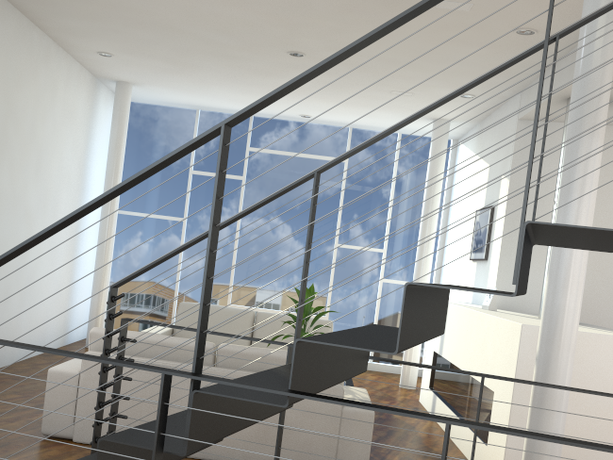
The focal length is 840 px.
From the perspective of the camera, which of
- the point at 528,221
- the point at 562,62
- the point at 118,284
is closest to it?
the point at 528,221

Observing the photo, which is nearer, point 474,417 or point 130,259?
point 474,417

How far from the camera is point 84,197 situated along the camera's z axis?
24.6ft

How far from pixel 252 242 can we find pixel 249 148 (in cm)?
95

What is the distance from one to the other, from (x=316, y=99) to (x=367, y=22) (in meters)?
2.44

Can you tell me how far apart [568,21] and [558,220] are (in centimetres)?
150

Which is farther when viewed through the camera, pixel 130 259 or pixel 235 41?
pixel 130 259

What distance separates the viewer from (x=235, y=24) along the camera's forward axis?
17.1 feet

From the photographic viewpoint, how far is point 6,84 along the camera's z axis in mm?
5380

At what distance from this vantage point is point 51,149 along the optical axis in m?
6.42

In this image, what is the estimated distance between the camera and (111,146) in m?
7.47

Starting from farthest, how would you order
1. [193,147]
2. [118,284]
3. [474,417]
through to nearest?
[474,417], [118,284], [193,147]

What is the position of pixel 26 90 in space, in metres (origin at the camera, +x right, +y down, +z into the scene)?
(-1.93, -0.96, 5.77)

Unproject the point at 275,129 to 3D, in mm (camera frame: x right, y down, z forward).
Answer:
(-314, -1013, 8543)

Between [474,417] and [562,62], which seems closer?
[474,417]

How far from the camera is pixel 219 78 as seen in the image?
6878 mm

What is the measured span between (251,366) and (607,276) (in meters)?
2.96

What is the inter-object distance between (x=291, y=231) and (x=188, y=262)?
1.10 meters

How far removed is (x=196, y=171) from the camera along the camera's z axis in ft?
27.9

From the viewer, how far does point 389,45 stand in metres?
5.28

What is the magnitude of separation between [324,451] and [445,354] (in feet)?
7.01

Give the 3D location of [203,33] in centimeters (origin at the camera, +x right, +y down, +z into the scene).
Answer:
(-67, -127, 551)

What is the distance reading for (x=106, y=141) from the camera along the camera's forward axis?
805cm
